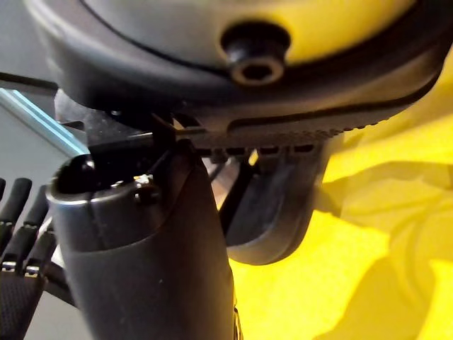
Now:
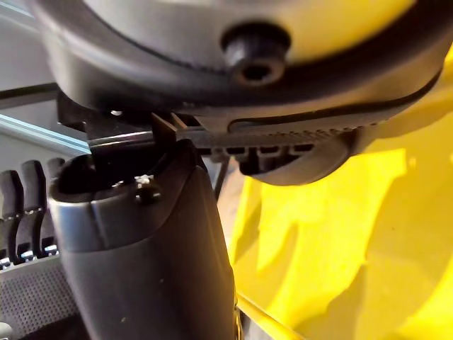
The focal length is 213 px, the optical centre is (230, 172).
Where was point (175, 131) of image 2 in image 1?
on the gripper
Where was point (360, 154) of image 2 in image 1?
[267, 266]
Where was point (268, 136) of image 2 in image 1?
on the gripper
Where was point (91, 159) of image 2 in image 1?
on the gripper
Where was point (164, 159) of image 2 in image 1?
on the gripper
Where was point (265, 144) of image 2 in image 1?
on the gripper
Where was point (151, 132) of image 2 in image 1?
on the gripper
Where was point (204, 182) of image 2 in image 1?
on the gripper
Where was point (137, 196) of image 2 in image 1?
on the gripper
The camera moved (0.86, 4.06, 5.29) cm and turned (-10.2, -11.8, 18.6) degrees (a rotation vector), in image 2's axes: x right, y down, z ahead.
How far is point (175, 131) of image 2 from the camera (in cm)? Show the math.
Match in image 1: it moves with the camera, so can't triangulate
Depth: about 8.1 cm
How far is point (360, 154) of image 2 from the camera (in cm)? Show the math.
Match in image 1: (267, 266)
Lens distortion: small
Without the rotation = (267, 266) rotated by (10.2, 11.8, -18.6) degrees = (334, 205)
Disparity in y = 205 - 154 = 51 px
Pixels from centre = 205 - 172 = 33 px
Depth = (focal length * move down - pixels from centre * move ahead) / disparity = (213 * 4.06 - 33 * 5.29) / 51 = (864.78 - 174.57) / 51 = 690.21 / 51 = 13.5 cm
